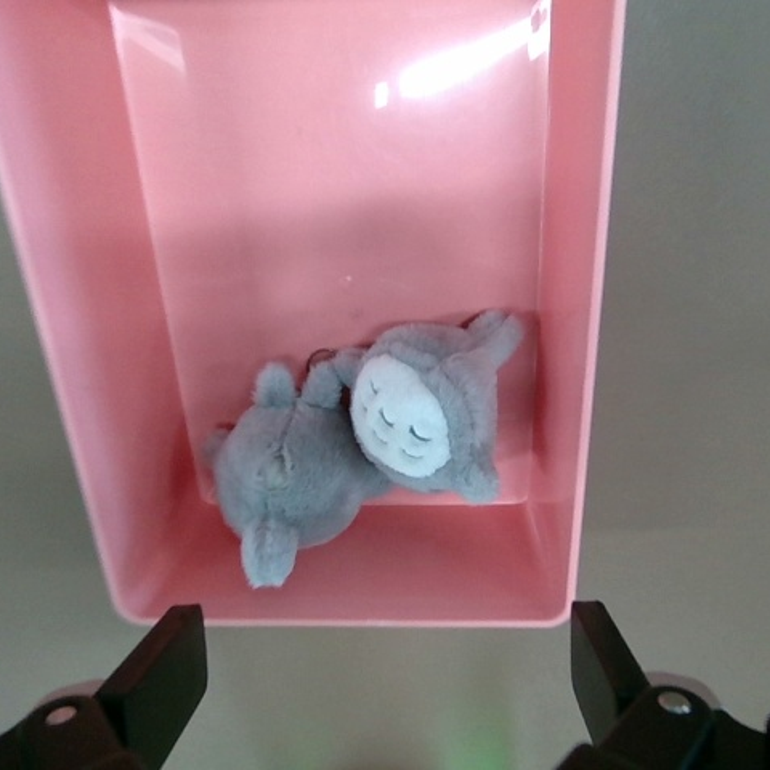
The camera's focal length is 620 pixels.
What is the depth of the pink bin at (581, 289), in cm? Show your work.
Actual size ≈ 24.3 cm
Edge pixels: (34, 312), (599, 312)
Size in the image = 599 − 34 = 565 px
Distance from the camera = focal length × actual size / size in the image = 620 × 24.3 / 565 = 26.7 cm
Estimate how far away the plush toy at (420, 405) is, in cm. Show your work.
Actual size ≈ 8.7 cm
Edge pixels: (408, 486), (433, 324)
Size in the image = √((433 − 408)² + (486 − 324)²) = 164 px
Distance from the camera = focal length × actual size / size in the image = 620 × 8.7 / 164 = 32.9 cm
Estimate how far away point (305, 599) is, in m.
0.341
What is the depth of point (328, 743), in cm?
50.4
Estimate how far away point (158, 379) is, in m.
0.361
